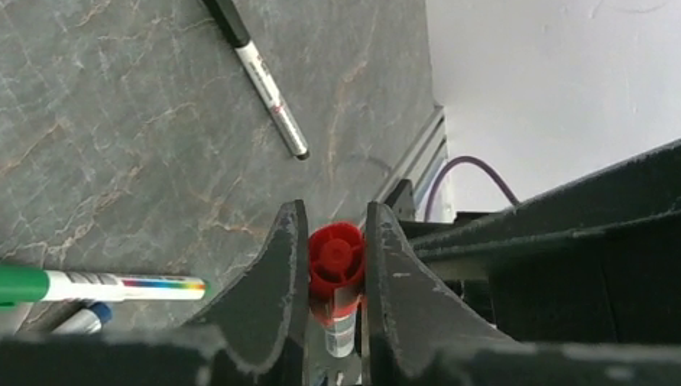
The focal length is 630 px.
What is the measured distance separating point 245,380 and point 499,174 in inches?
31.91

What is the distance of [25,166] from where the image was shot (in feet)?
0.686

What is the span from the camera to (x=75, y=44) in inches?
8.88

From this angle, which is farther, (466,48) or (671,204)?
(466,48)

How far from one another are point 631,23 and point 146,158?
61.5 centimetres

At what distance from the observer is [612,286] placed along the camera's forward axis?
189 millimetres

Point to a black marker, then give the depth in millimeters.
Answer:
(262, 77), 340 millimeters

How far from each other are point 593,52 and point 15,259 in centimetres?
67.3

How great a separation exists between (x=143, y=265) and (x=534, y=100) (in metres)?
0.606

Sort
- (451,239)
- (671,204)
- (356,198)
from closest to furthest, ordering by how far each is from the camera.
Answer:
(671,204) < (451,239) < (356,198)

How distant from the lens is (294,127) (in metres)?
0.380

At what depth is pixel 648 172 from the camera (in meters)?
0.184

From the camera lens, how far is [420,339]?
2.96 inches

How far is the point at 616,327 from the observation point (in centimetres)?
18.8

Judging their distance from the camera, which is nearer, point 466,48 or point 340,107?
point 340,107

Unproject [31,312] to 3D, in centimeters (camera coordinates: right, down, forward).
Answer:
(-10.4, 4.0, 21.6)

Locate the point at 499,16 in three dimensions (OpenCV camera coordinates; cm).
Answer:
(19.0, -21.1, 73.0)

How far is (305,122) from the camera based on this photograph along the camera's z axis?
1.364ft
